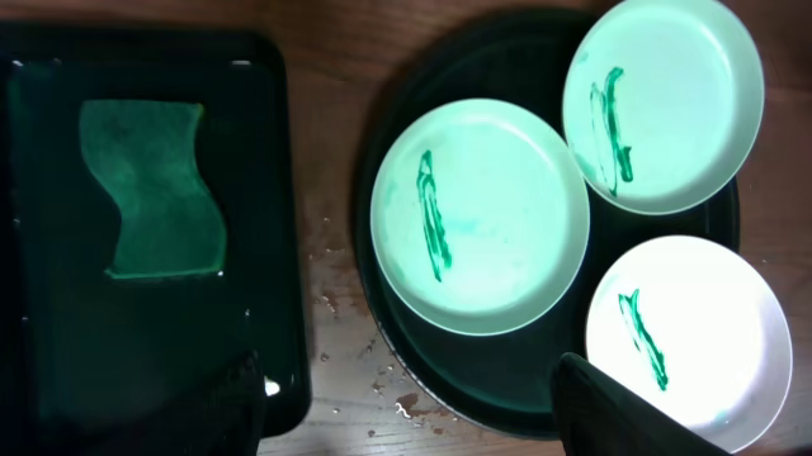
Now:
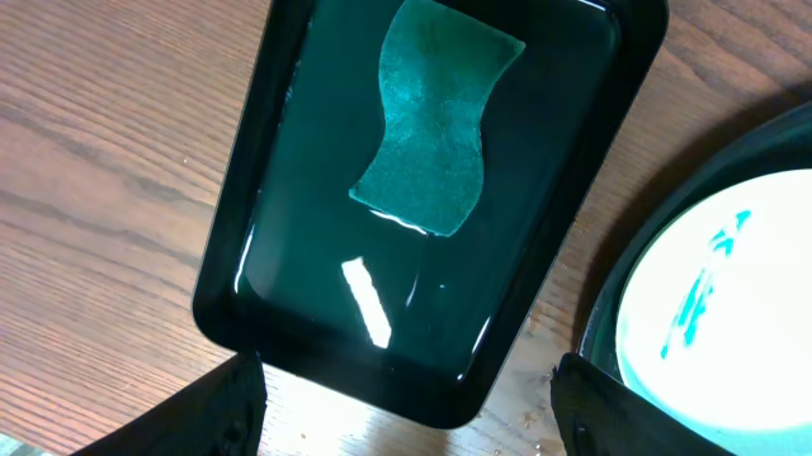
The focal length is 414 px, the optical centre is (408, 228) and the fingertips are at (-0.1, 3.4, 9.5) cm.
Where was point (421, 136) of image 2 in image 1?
[148, 203]
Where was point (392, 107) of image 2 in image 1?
[116, 191]
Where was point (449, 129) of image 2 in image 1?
[171, 188]
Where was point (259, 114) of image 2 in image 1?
out of view
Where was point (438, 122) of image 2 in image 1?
[157, 186]
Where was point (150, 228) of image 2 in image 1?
out of view
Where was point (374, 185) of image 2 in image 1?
[127, 258]
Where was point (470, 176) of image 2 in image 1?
[208, 216]
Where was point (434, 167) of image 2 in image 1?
[172, 222]
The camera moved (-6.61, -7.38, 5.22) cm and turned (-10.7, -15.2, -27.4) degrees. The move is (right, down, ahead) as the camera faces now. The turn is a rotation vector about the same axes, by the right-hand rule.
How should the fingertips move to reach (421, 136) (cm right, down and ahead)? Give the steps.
In image 1: (148, 203)
Lens distortion: small
With the camera's turn undone = (148, 203) rotated by (10.7, 15.2, 27.4) degrees = (324, 47)
Disparity in x = 324 - 421 = -97 px
Pixels from centre = 324 - 408 = -84 px
Depth = (focal length * move right - pixels from centre * move ahead) / disparity = (414 * (-6.61) - (-84) * 5.22) / (-97) = (-2736.54 - (-438.48)) / (-97) = -2298.06 / (-97) = 23.7 cm
Right of the camera = (x - centre x) * depth / focal length = (421 - 408) * 23.7 / 414 = 0.7 cm
Down from the camera = (y - centre y) * depth / focal length = (136 - 228) * 23.7 / 414 = -5.3 cm
Offset = (right, down, depth) - fingertips = (0.7, -5.3, 23.7) - (-0.1, 3.4, 9.5) = (0.8, -8.7, 14.2) cm
Between the fingers? no
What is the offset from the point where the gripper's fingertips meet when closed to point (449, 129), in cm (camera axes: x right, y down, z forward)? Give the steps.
In image 1: (171, 188)
Lens distortion: small
With the camera's turn undone = (171, 188) rotated by (10.7, 15.2, 27.4) degrees = (347, 41)
Disparity in x = 347 - 449 = -102 px
Pixels from centre = 347 - 408 = -61 px
Depth = (focal length * move right - pixels from centre * move ahead) / disparity = (414 * (-6.61) - (-61) * 5.22) / (-102) = (-2736.54 - (-318.42)) / (-102) = -2418.12 / (-102) = 23.7 cm
Right of the camera = (x - centre x) * depth / focal length = (449 - 408) * 23.7 / 414 = 2.3 cm
Down from the camera = (y - centre y) * depth / focal length = (129 - 228) * 23.7 / 414 = -5.7 cm
Offset = (right, down, depth) - fingertips = (2.3, -5.7, 23.7) - (-0.1, 3.4, 9.5) = (2.4, -9.1, 14.2) cm
Between the fingers? no
